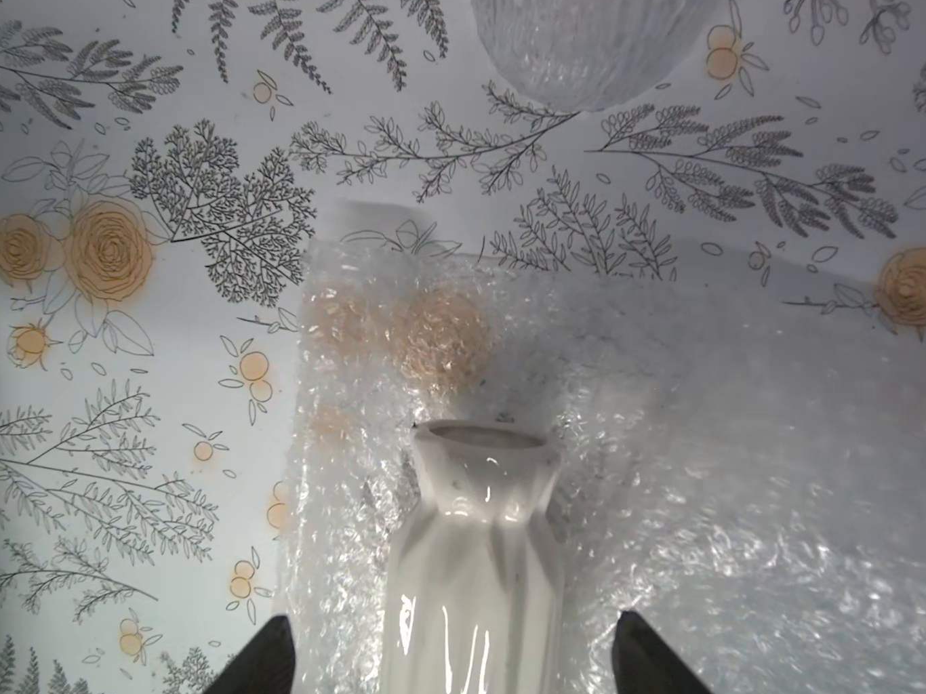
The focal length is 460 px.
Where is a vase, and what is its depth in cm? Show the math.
Location: (470, 518)
Edges: (385, 599), (560, 612)
Apparent size = √((560 - 385)² + (612 - 599)²) = 175 px
Physical size ≈ 5.5 cm
Distance = focal length × physical size / apparent size = 460 × 5.5 / 175 = 14.5 cm
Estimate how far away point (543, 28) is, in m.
0.17
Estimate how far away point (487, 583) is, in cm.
13.4
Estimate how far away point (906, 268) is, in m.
0.17
